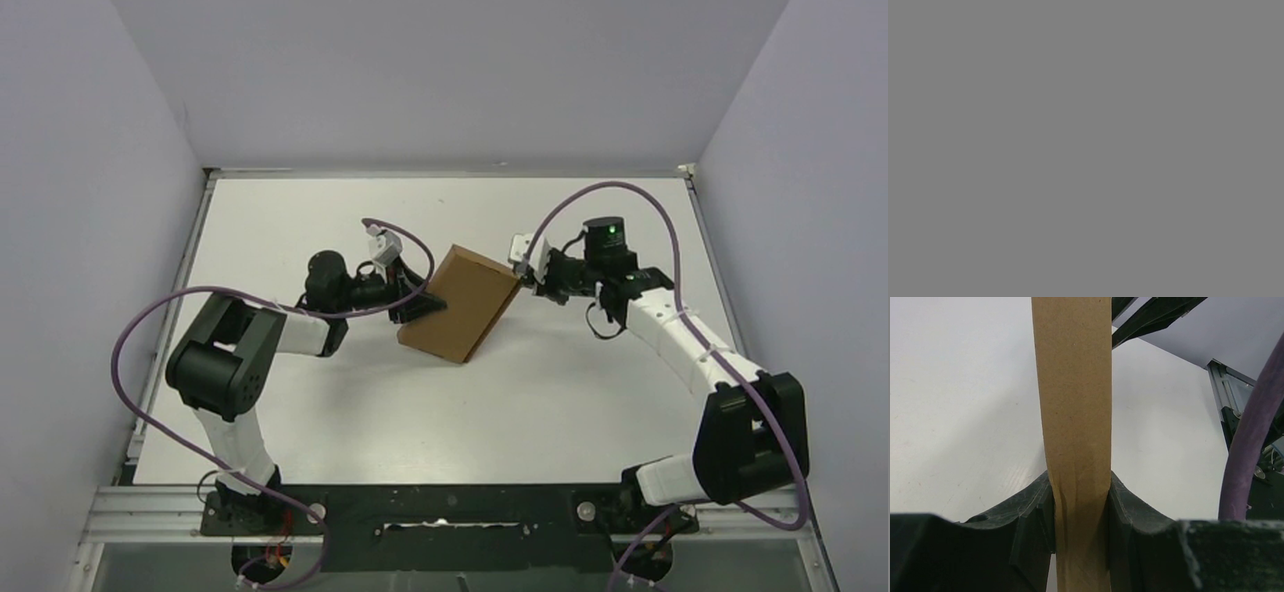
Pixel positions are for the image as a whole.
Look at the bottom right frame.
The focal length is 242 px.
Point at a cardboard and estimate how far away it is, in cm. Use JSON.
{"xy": [1073, 389], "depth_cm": 9.7}
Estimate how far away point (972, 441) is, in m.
0.28
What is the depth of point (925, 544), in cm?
3.4
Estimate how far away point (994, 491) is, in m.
0.26
